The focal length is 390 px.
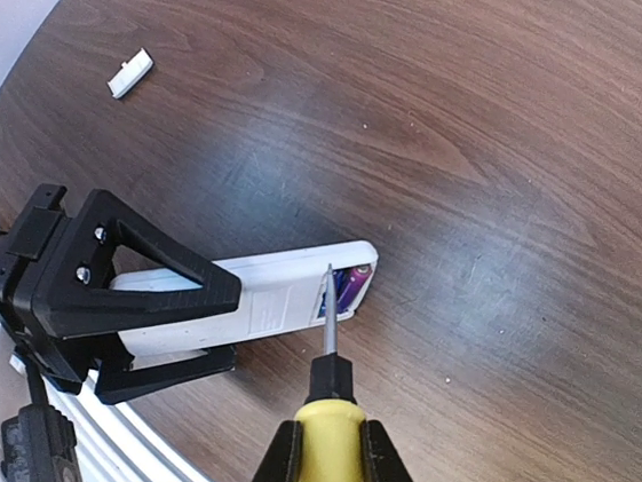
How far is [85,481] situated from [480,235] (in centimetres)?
37.6

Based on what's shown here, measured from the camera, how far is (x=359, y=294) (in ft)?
0.693

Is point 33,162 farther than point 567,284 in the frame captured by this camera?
Yes

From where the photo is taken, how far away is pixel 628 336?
18.5 cm

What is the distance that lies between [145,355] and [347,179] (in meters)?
0.160

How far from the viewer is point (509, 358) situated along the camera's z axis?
204 mm

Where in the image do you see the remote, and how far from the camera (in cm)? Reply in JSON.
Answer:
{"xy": [262, 297], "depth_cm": 17.5}

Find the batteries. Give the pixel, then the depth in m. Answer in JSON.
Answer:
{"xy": [348, 289], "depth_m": 0.200}

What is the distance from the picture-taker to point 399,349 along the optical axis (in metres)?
0.221

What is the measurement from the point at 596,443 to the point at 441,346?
0.127 meters

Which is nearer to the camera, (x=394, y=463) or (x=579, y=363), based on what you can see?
(x=394, y=463)

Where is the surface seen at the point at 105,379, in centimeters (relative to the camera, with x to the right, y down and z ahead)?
(-11.0, 7.2, 17.0)

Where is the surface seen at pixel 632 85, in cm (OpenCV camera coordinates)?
(23.3, -11.5, 20.8)

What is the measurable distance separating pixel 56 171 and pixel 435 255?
1.172 feet

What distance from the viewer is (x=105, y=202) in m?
0.149

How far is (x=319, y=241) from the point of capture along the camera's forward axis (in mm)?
245

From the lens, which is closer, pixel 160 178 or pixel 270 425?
pixel 270 425

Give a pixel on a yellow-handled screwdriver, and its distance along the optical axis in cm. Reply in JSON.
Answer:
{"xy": [329, 434], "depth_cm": 8.4}

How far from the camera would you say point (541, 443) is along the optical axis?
0.188 m

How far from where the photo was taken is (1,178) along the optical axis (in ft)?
1.166
